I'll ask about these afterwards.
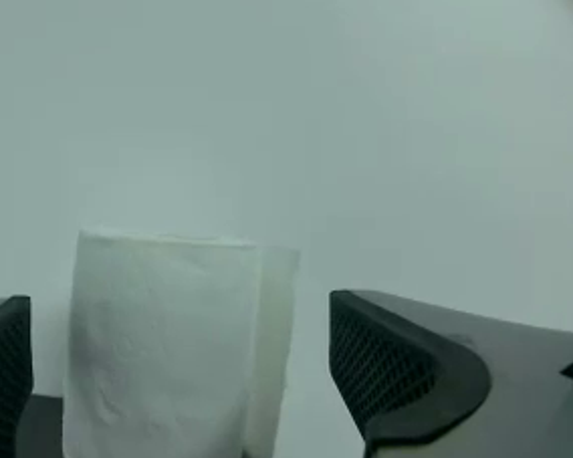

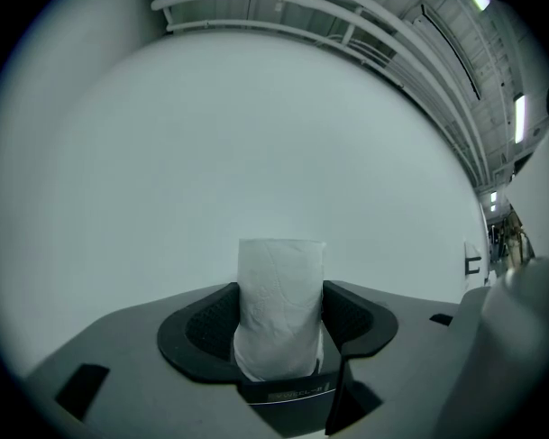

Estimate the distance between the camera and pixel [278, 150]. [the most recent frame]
188mm
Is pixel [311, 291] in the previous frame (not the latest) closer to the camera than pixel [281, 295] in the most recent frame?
No
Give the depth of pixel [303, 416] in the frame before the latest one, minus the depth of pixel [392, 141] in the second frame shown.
-64mm
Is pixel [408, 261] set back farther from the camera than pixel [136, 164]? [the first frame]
Yes
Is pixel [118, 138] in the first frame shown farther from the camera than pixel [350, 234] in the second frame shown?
No
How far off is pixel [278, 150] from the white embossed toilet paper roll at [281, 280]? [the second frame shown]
179mm
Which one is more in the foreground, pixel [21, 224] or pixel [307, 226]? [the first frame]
Pixel [21, 224]
